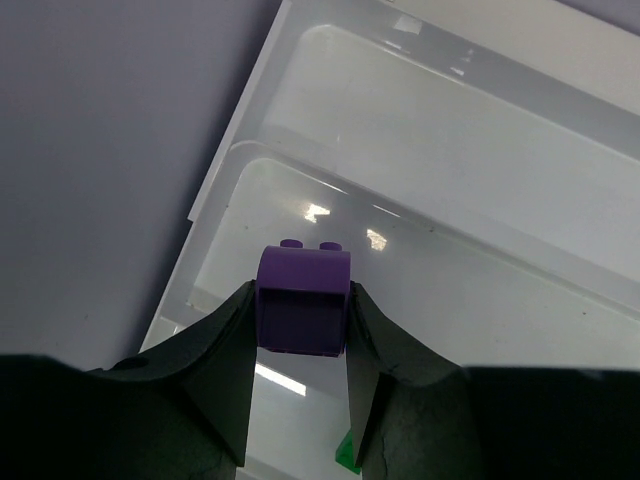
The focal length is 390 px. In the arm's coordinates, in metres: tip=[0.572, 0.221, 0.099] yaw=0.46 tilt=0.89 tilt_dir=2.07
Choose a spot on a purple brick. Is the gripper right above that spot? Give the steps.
Purple brick: at (305, 271)
Where the gripper would land: (303, 288)
Gap right in the picture ≈ 0.002 m
Gap up in the picture ≈ 0.007 m
Picture right, in the arm's axes = (cos(yaw), sin(yaw)) = (cos(0.46), sin(0.46)) = (0.896, 0.444)
Picture up, in the arm's axes = (-sin(yaw), cos(yaw)) = (-0.444, 0.896)
Move = gap right * picture right + gap up * picture up = 0.002 * (0.896, 0.444) + 0.007 * (-0.444, 0.896) = (-0.001, 0.007) m
Goal = tip + move = (0.572, 0.221) + (-0.001, 0.007) = (0.571, 0.228) m
Distance to move = sqrt((-0.001)^2 + 0.007^2) = 0.007 m
Lined up (within 0.02 m)? 0.007 < 0.02, so yes
